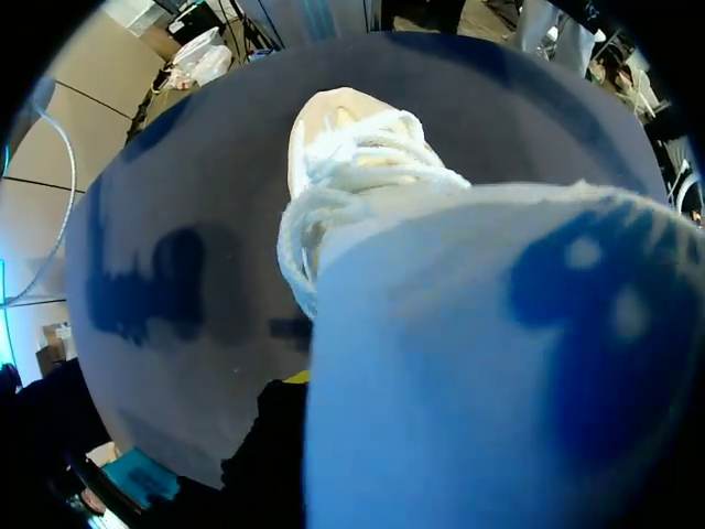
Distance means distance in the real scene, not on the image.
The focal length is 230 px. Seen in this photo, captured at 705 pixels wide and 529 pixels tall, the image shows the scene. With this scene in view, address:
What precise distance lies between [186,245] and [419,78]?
0.28m

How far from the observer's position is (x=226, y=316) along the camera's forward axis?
187mm

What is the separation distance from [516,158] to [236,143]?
0.27 metres

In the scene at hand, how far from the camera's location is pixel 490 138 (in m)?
0.16

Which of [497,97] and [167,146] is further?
[167,146]

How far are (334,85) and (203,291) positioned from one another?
23.5 centimetres

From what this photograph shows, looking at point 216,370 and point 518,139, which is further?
point 216,370

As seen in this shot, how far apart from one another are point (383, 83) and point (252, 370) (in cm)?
29.5

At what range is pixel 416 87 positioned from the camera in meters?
0.16

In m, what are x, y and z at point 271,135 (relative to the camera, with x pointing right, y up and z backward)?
(-0.073, 0.124, -0.180)

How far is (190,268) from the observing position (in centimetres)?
19.2

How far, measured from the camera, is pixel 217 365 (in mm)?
190

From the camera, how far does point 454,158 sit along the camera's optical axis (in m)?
0.16

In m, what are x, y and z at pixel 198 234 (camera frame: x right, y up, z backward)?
(-0.147, 0.034, -0.190)

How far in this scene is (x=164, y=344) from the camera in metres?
0.20

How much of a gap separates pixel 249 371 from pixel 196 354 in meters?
0.07

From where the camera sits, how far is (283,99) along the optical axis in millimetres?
179

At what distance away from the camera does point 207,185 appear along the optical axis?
0.19 meters

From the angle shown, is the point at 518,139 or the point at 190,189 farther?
the point at 190,189

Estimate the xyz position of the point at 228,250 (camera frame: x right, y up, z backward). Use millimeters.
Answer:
(-108, 17, -186)

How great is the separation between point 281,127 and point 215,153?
0.250 feet
